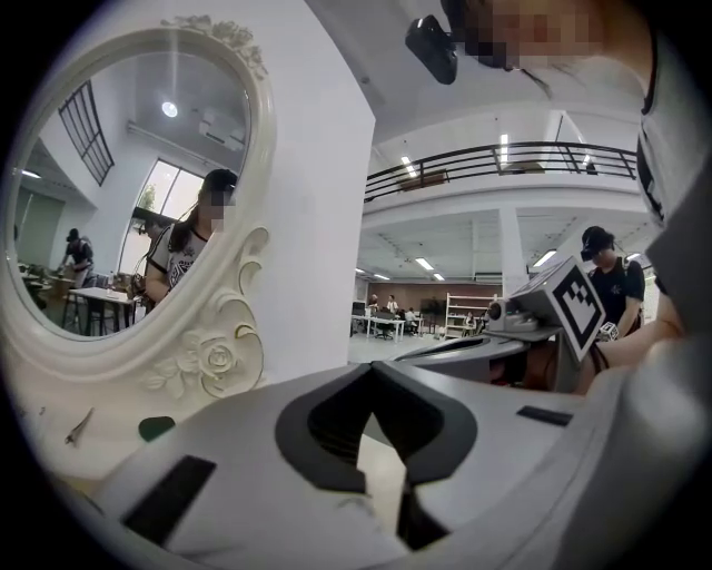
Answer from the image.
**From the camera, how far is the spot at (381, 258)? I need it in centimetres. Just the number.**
396

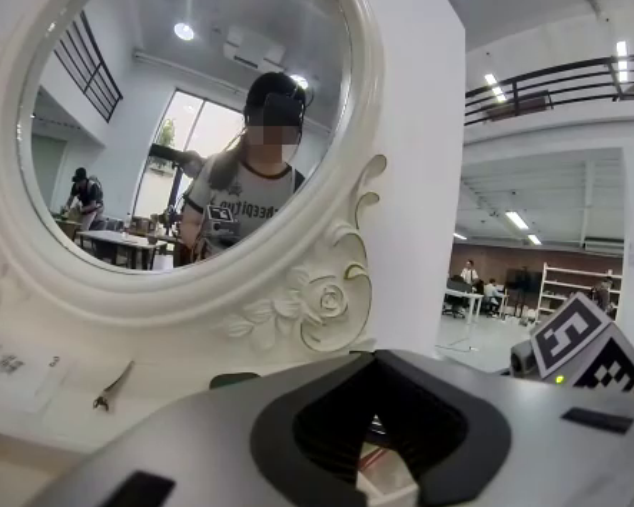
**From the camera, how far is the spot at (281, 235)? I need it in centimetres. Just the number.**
25

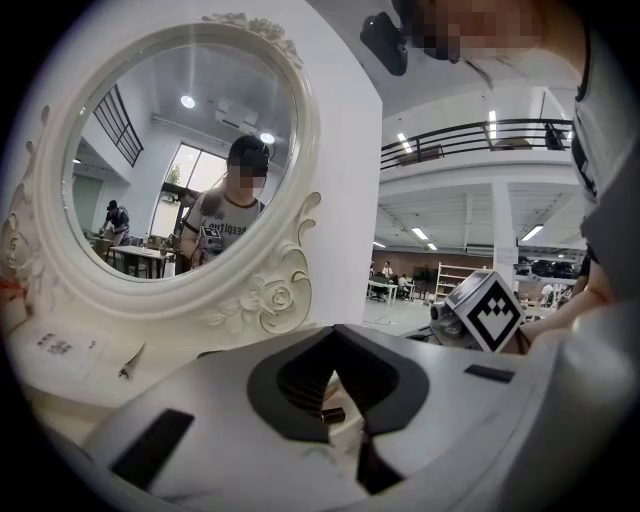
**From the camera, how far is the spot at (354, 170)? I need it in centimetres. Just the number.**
46

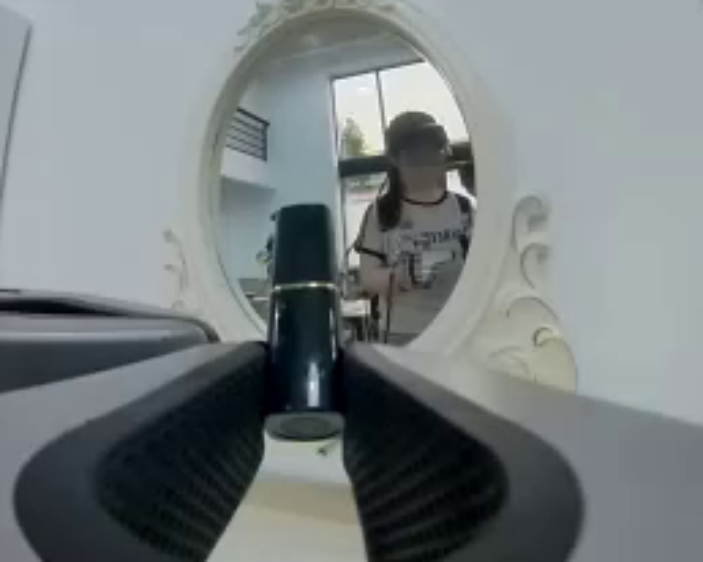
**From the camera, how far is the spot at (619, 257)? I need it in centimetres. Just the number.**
51

